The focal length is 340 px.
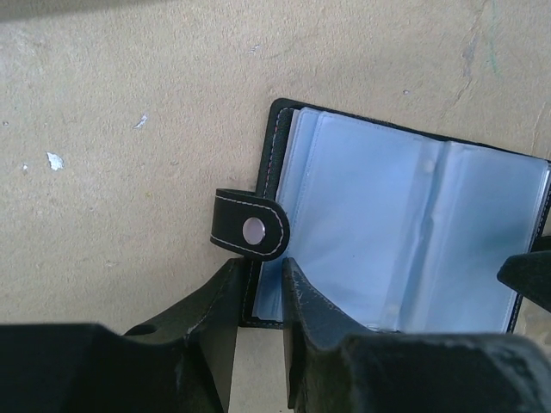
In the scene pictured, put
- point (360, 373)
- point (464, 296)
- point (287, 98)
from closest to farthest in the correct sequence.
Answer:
point (360, 373) < point (287, 98) < point (464, 296)

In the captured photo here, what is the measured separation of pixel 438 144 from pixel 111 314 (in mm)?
167

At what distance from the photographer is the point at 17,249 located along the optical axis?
5.24 inches

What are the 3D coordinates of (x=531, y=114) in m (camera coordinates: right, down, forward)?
(0.129, -0.049, 0.170)

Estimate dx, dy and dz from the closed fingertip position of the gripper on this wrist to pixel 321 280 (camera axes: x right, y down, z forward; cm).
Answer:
(2.7, 0.8, 0.6)

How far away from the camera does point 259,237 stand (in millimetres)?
125

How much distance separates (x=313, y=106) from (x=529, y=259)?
0.11 m

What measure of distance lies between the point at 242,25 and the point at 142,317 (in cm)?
13.2

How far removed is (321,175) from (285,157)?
0.058 feet

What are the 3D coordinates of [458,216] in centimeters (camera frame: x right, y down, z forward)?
(8.7, 0.3, 16.2)

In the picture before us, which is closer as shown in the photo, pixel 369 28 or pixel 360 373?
pixel 360 373

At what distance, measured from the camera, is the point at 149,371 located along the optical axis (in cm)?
4.5

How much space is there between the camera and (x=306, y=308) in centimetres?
8.8

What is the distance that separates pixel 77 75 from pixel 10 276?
85mm

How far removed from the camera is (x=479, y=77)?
0.16 m

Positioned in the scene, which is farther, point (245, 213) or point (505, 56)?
point (505, 56)

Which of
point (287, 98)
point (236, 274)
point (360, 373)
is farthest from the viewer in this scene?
point (287, 98)

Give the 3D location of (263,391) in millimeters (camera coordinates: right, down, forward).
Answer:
(-8, 92, 168)

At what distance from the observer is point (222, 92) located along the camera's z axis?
0.14 metres

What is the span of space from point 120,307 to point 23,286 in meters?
0.04

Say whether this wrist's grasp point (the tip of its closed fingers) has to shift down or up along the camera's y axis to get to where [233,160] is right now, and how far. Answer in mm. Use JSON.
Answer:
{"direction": "up", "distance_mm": 46}

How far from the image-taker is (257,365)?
165 mm

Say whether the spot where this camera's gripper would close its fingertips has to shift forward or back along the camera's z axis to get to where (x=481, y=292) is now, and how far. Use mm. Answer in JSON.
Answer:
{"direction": "forward", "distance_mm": 26}

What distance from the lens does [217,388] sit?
79 mm

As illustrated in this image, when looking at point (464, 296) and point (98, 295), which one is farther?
point (464, 296)

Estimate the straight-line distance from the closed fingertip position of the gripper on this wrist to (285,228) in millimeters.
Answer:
34

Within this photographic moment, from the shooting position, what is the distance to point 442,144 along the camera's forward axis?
157mm
